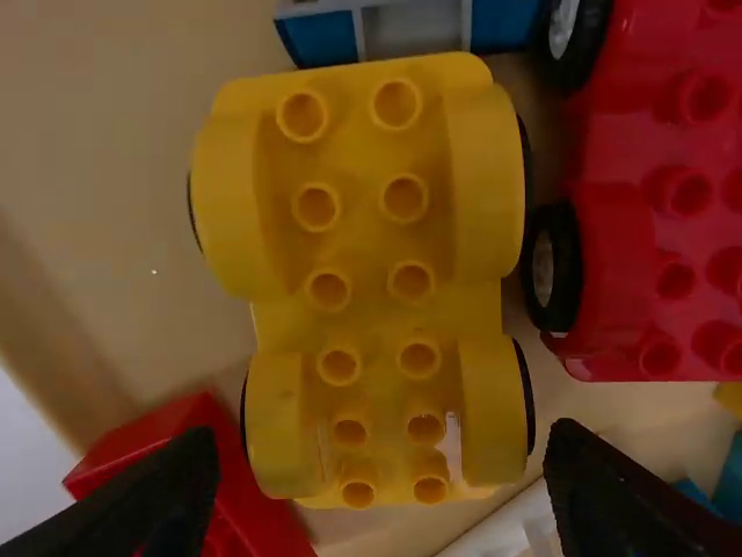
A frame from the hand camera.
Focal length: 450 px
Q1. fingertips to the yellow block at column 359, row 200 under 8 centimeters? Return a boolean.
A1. true

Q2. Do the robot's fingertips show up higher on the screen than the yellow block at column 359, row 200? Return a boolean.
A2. false

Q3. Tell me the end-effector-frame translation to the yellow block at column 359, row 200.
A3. left by 0.4 centimeters; up by 5.1 centimeters; forward by 0.8 centimeters

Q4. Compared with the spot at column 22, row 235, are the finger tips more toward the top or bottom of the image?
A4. bottom

